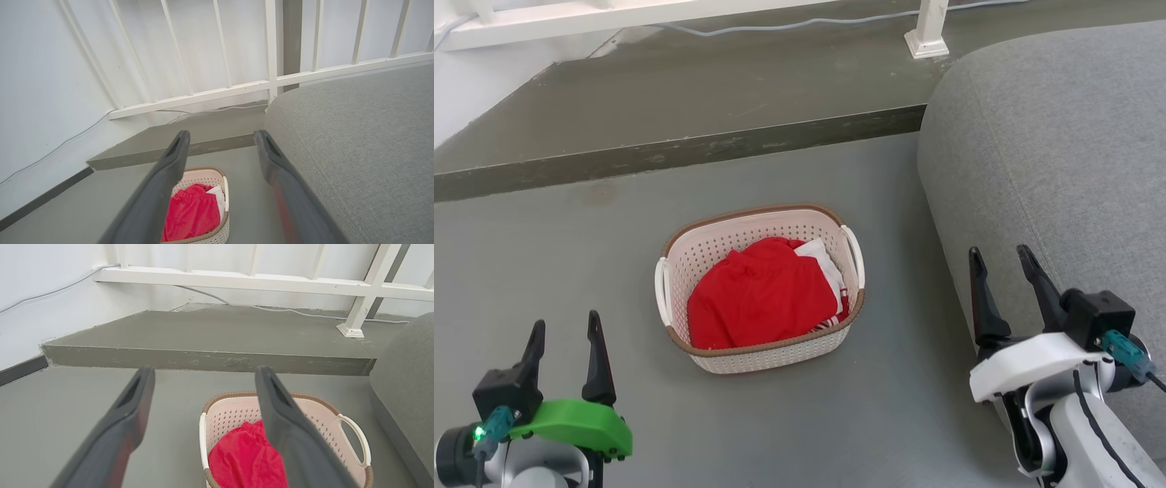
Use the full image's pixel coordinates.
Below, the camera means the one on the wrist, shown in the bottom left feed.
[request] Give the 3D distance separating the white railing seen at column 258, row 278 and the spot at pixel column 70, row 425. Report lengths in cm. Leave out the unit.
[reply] 65.7
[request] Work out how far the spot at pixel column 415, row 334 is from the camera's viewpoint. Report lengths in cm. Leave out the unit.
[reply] 55.7
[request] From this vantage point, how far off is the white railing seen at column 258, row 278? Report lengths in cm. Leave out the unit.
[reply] 75.9
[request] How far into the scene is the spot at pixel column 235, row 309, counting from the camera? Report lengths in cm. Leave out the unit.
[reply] 98.9
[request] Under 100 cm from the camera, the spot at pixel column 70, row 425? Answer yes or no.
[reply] yes
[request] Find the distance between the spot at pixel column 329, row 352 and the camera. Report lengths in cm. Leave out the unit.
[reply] 82.1
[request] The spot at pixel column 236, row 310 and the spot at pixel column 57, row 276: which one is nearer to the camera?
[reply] spot at pixel column 57, row 276
